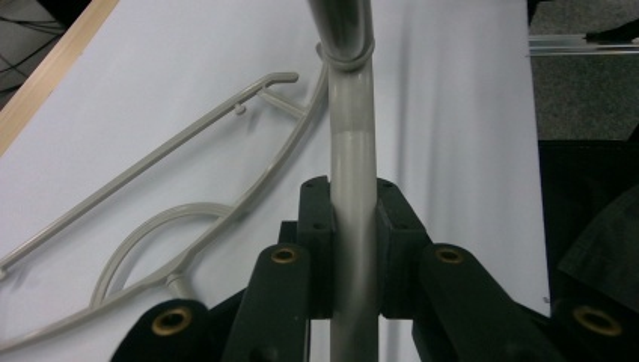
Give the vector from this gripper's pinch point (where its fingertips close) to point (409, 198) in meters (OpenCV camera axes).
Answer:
(0.055, 0.005, 0.124)

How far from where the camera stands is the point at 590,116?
960mm

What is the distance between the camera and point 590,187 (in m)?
0.303

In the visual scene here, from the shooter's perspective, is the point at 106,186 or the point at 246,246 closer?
the point at 246,246

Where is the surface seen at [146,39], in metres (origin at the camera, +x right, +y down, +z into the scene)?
(-0.208, -0.170, 0.390)

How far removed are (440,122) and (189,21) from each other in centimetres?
32.1

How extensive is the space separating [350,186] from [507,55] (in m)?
0.268

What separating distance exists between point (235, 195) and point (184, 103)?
128 mm

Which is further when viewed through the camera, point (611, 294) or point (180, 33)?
point (180, 33)

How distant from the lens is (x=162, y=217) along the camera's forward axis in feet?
0.851

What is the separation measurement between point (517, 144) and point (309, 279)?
0.236 m

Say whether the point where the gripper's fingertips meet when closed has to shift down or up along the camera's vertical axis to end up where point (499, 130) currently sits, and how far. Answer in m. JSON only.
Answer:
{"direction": "up", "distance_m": 0.046}

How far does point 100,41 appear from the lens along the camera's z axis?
40.7 cm

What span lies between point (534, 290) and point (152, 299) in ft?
0.830

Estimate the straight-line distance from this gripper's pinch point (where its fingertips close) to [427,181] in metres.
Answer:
0.145

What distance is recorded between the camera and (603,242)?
0.873 feet

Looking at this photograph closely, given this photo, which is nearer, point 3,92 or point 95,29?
point 95,29

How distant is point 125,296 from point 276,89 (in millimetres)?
211

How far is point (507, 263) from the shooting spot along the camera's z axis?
205 millimetres

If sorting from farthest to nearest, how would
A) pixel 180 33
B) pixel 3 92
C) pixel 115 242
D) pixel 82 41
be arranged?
pixel 3 92, pixel 82 41, pixel 180 33, pixel 115 242

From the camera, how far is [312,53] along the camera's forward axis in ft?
1.074

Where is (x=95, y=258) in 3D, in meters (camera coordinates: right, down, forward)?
(-0.179, 0.062, 0.258)

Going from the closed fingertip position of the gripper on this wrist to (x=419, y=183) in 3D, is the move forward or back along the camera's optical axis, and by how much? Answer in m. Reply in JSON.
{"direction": "forward", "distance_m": 0.128}

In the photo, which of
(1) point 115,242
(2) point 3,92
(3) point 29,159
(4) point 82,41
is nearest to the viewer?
(1) point 115,242

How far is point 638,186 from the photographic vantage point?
0.281 m

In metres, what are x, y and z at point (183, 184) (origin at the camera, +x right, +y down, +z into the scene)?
(-0.116, 0.003, 0.278)

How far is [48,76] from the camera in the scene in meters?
0.421
